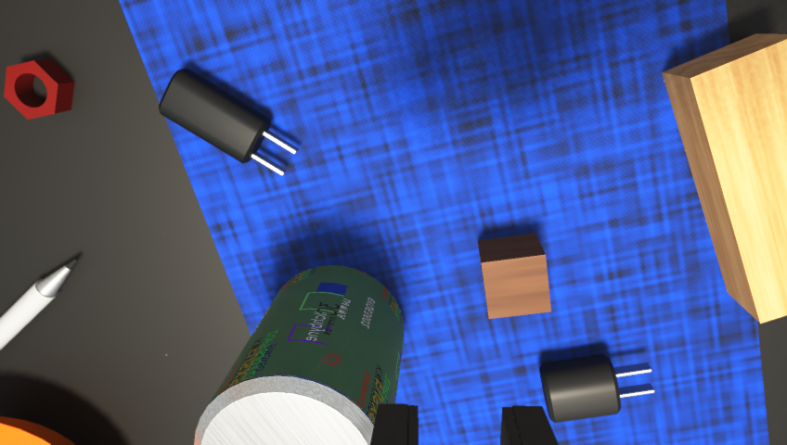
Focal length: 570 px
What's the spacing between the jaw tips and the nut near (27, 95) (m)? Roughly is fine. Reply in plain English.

The gap from the gripper tips to the nut near (27, 95) is around 0.27 m.

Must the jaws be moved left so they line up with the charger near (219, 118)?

Yes.

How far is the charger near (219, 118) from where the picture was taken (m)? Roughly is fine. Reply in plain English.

The distance between the lens and the charger near (219, 118) is 0.27 m.

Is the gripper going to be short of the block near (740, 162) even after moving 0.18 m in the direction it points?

No.

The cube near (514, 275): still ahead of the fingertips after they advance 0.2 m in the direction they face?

No.

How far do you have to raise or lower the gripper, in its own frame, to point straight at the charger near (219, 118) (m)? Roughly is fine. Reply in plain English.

In the end effector frame, the vertical misalignment between the approach axis and the charger near (219, 118) is 0.04 m up.

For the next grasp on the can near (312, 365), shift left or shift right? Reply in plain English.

The can near (312, 365) lies to the gripper's left.

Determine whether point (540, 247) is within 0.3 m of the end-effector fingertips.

Yes.

